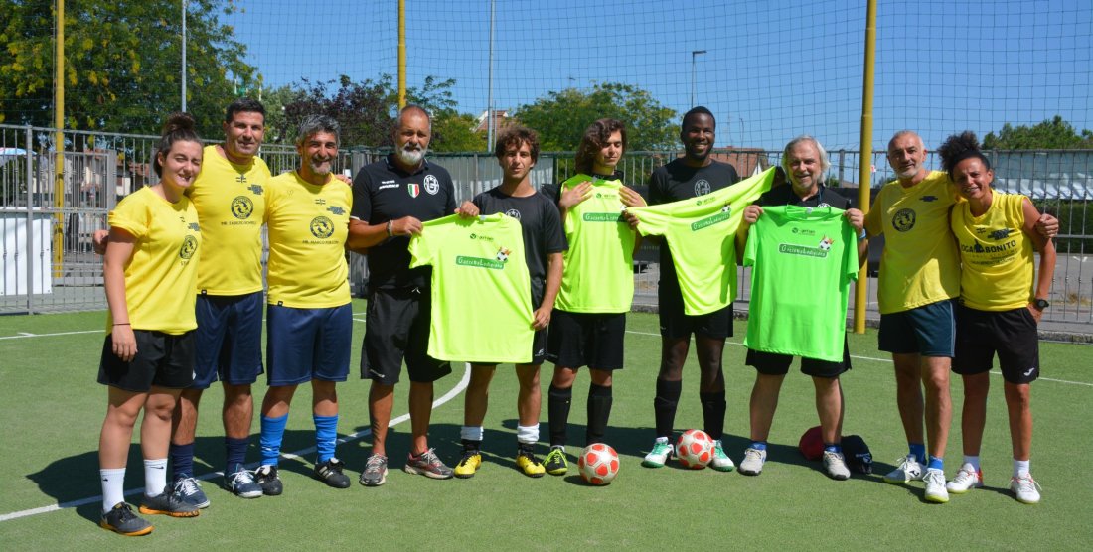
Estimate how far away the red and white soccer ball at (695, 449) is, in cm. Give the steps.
Edge pixels: (674, 449), (715, 449)
Actual span ≈ 25.8 cm
Span in the image = 715 − 674 = 41 px
Focal length ≈ 970 px
Depth = focal length × actual span / span in the image = 970 × 25.8 / 41 = 610.4 cm
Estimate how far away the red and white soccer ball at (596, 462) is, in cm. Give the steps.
Edge pixels: (598, 442), (598, 486)
Actual span ≈ 26.1 cm
Span in the image = 486 − 442 = 44 px
Depth = focal length × actual span / span in the image = 970 × 26.1 / 44 = 575.4 cm
